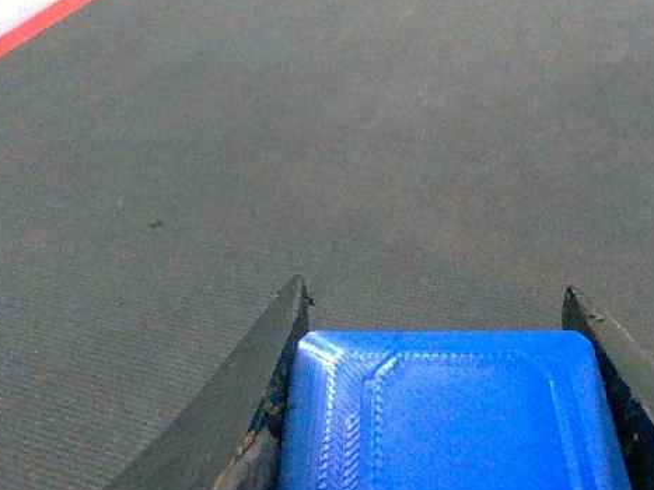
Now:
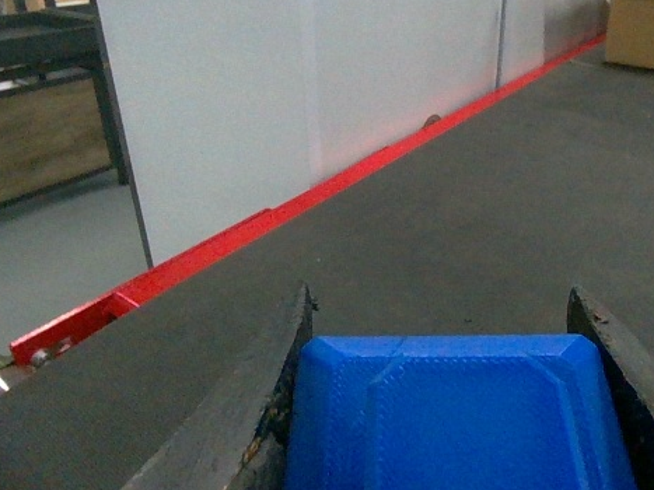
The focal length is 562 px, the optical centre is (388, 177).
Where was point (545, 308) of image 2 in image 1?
[286, 165]
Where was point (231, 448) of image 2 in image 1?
on the gripper
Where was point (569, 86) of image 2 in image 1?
out of view
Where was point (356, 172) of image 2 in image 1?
[19, 34]
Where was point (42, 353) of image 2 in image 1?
out of view
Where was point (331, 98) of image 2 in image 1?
out of view
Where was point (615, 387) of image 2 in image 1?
on the gripper
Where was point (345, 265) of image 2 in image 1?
out of view
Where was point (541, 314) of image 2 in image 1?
[278, 176]
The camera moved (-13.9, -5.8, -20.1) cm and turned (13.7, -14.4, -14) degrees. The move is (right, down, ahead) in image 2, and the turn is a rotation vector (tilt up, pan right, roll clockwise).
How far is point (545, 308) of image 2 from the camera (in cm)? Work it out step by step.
In image 1: (286, 165)
Lens distortion: small
With the camera's turn undone = (286, 165) rotated by (-13.7, 14.4, 14) degrees = (416, 293)
Shift in x = 416 - 545 = -129 px
Pixels from centre = 416 - 388 = 28 px
Depth = (focal length × move right - pixels from centre × move ahead) / shift = (562 × (-13.9) - 28 × (-20.1)) / (-129) = (-7811.8 - (-562.8)) / (-129) = -7249 / (-129) = 56.2 cm
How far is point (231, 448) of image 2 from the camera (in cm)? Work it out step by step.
In image 1: it moves with the camera, so can't triangulate
Depth by eye ≈ 6.2 cm
